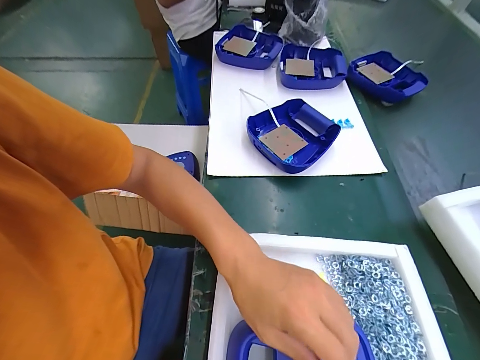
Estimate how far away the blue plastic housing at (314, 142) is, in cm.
50.5
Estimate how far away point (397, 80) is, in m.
0.610
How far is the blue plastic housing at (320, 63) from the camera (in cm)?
66.0
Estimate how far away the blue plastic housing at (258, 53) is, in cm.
70.7
